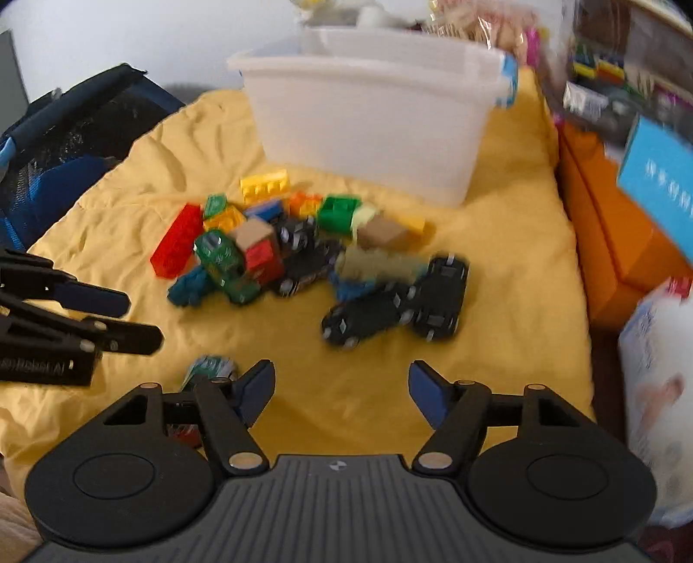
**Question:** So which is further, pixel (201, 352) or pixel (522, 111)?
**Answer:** Pixel (522, 111)

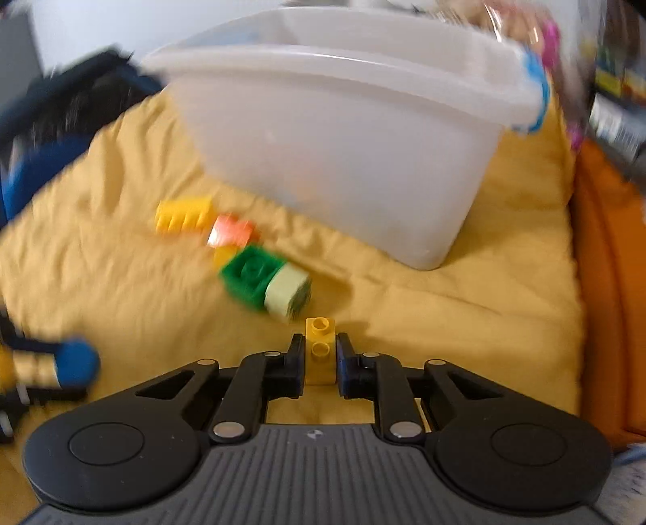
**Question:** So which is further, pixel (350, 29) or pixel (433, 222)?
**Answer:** Pixel (350, 29)

